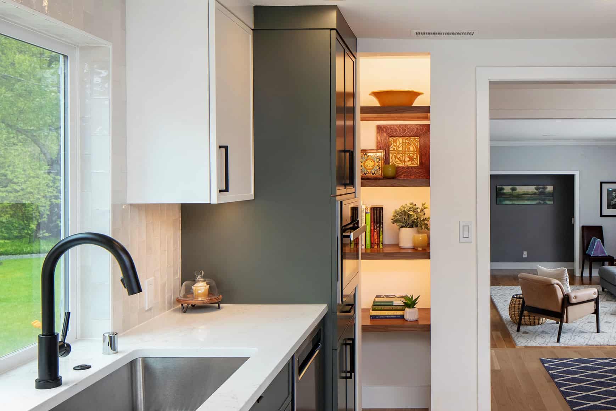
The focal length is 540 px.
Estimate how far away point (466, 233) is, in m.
3.092
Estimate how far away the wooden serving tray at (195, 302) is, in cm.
223.0
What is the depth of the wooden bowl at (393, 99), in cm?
335.5
